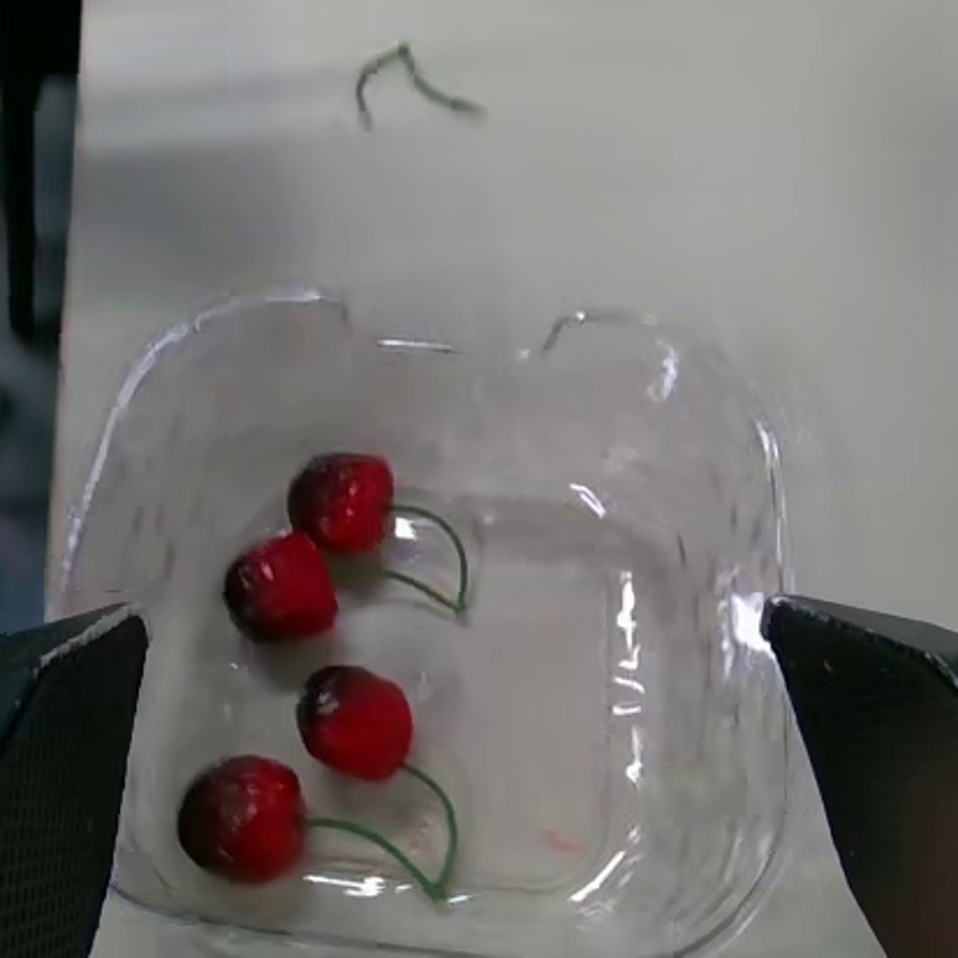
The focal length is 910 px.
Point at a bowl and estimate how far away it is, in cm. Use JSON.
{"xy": [600, 711], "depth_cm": 25.1}
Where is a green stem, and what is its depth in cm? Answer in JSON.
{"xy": [457, 602], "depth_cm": 26.8}
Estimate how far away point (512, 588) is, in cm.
26.9
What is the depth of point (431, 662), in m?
0.260
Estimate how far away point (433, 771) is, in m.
0.247
